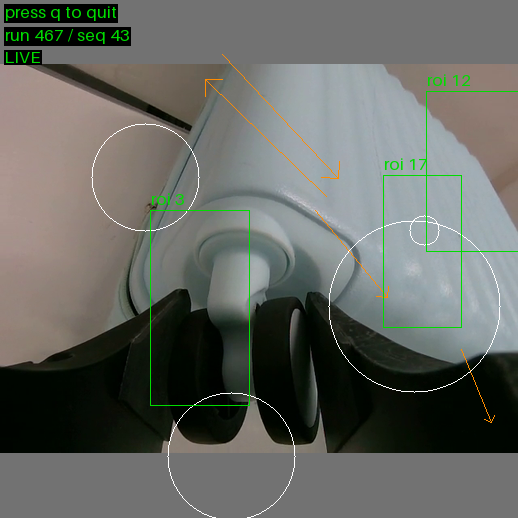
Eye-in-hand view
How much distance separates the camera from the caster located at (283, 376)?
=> The caster located at (283, 376) appears at a camera distance of 0.105 m.
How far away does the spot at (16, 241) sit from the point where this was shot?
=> Along the camera's viewing axis, the spot at (16, 241) is 0.289 m out.
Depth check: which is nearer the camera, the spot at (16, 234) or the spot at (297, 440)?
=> The nearer to the camera, of the spot at (16, 234) and the spot at (297, 440), is the spot at (297, 440).
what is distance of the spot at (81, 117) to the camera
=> Looking through the camera, the spot at (81, 117) is about 0.399 m away.
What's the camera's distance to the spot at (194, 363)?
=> The distance from the camera to the spot at (194, 363) is 0.109 m.
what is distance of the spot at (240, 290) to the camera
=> From the lens, the spot at (240, 290) is about 0.127 m away.
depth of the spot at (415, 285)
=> In camera coordinates, the spot at (415, 285) has a depth of 0.177 m.
